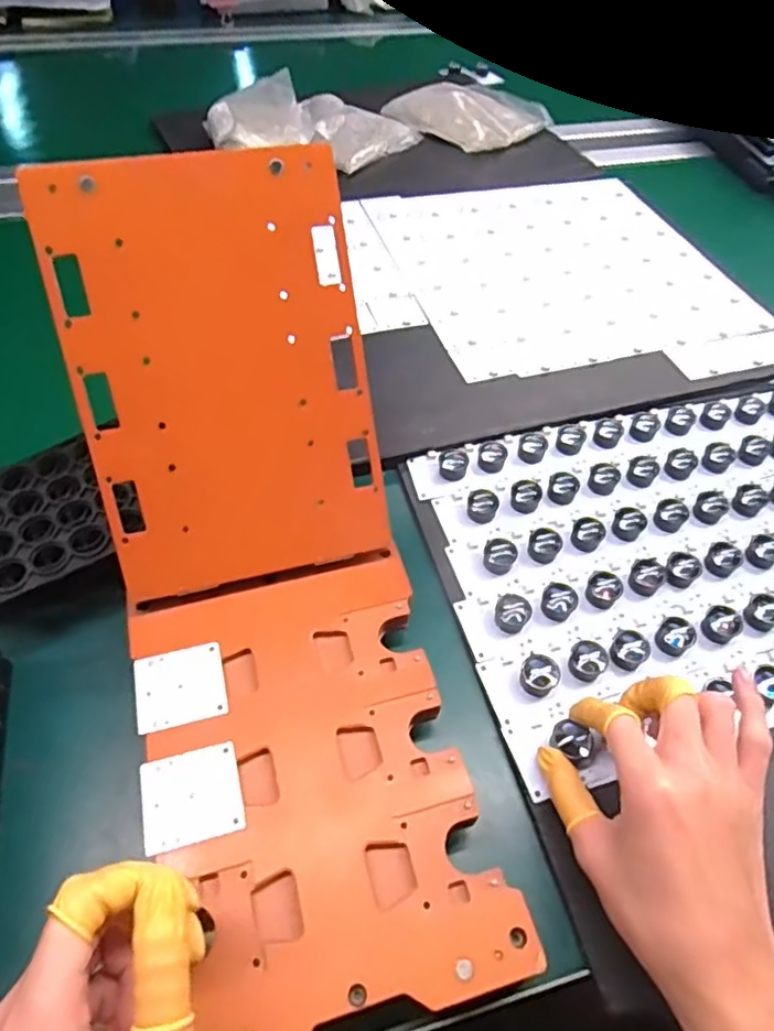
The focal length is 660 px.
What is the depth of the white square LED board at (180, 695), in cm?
36.5
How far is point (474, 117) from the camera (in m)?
0.877
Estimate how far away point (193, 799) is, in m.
0.329
